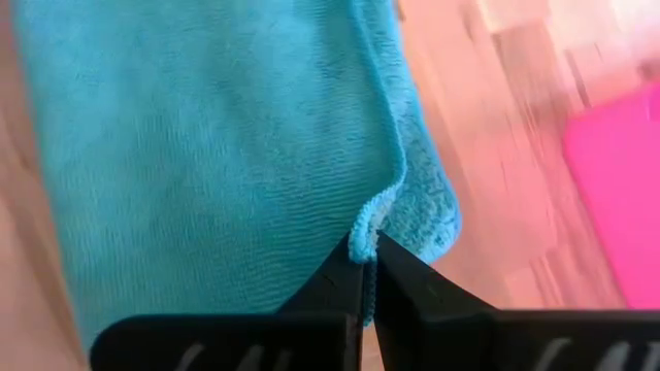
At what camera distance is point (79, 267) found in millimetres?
119

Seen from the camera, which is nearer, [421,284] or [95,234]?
[421,284]

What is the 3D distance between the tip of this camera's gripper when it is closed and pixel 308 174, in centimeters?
4.2

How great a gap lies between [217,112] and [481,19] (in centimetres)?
14.3

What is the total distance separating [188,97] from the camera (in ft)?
0.437

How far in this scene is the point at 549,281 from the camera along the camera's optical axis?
17.3 cm

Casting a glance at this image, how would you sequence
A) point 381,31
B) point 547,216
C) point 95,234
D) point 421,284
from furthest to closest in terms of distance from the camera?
point 547,216, point 381,31, point 95,234, point 421,284

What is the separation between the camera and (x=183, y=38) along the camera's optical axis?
0.135 m

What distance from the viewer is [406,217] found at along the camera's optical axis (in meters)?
0.138

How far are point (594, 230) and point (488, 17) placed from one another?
13.0 cm

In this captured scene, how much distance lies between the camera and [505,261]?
0.167m

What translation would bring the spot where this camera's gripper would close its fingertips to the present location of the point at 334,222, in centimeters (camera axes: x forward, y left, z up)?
(2.5, 1.1, 0.5)

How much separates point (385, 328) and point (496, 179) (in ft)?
0.391

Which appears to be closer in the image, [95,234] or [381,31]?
[95,234]

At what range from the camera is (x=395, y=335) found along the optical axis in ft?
0.237

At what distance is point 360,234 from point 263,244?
0.049 metres

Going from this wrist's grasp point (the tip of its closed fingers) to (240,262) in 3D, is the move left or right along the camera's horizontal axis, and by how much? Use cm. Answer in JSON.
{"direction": "left", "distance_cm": 4.7}

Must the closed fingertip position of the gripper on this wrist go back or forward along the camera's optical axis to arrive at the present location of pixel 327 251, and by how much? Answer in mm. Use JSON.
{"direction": "forward", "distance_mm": 23}

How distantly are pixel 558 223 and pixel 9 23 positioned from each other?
0.847 ft

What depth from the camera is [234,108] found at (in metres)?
0.137

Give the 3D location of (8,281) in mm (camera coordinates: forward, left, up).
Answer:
(118, 116, -34)

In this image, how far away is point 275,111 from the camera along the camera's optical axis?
0.458 ft

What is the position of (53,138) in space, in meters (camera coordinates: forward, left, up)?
(0.121, 0.103, 0.018)

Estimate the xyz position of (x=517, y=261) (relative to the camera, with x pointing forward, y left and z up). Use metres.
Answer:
(0.169, -0.092, -0.038)

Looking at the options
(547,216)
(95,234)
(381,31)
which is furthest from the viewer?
(547,216)

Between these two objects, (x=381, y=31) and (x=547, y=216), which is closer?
(x=381, y=31)

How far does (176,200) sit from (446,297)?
10.6 centimetres
